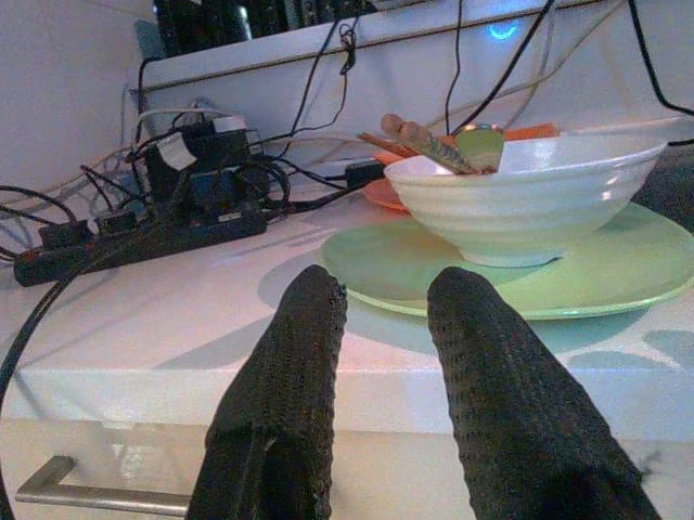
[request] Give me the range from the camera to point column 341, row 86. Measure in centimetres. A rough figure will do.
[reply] 65cm
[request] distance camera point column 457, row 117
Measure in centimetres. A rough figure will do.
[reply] 62cm
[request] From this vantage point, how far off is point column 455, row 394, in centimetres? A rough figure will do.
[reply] 8cm
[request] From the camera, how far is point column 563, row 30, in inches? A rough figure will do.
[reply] 22in
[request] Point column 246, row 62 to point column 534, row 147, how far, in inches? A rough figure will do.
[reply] 20in
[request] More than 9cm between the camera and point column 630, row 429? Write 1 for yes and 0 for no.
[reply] 1
